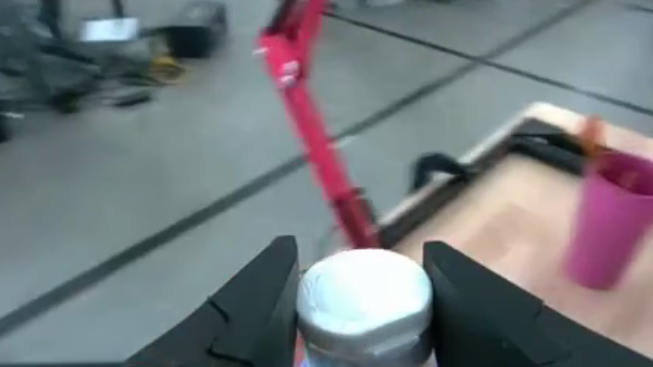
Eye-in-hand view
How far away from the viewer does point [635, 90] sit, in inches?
107.5 in.
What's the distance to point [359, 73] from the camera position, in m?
2.967 m.
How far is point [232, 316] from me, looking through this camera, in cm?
7.0 cm.
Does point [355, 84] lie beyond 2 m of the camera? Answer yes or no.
Yes.
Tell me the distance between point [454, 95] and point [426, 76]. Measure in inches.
10.1 in.
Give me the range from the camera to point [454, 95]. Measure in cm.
273.7 cm.
